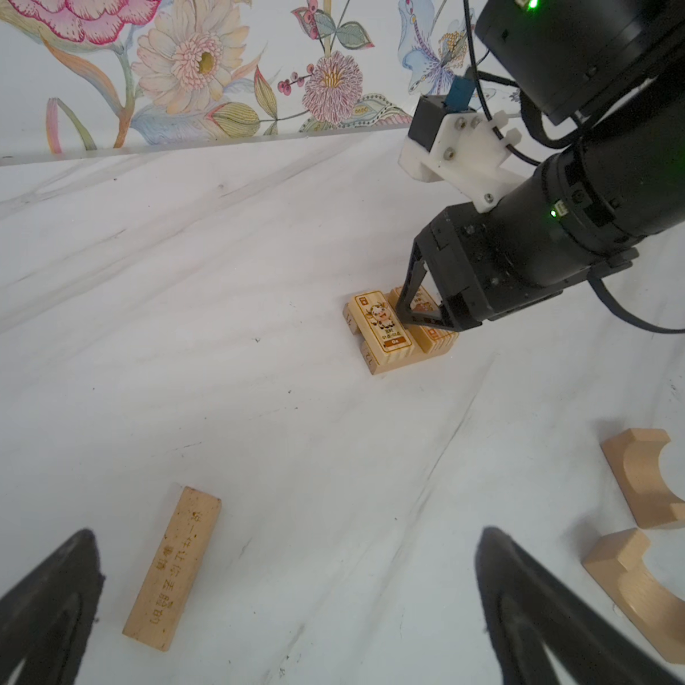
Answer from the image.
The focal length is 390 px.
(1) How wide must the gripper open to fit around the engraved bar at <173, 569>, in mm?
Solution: I'd estimate 26 millimetres.
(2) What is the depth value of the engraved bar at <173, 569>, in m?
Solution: The camera is 0.220 metres from the engraved bar at <173, 569>.
